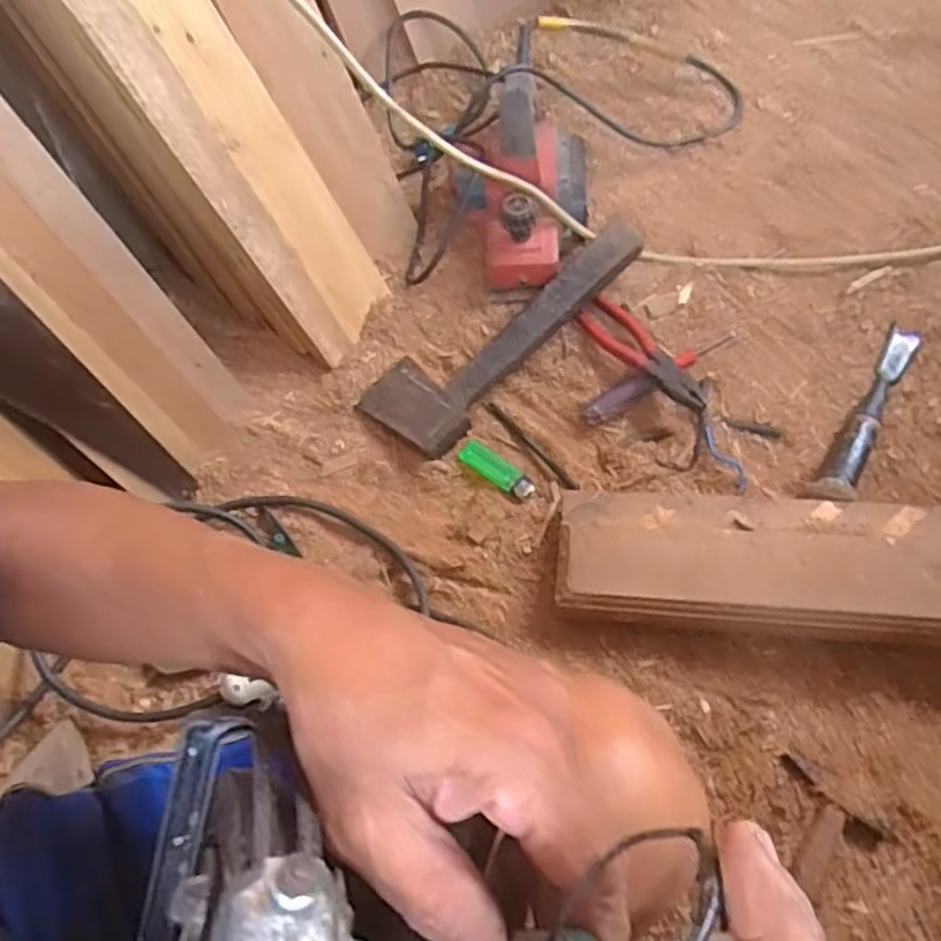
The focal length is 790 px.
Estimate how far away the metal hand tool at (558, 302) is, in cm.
82.1
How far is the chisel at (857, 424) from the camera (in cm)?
75.9
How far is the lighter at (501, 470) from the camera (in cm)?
77.6
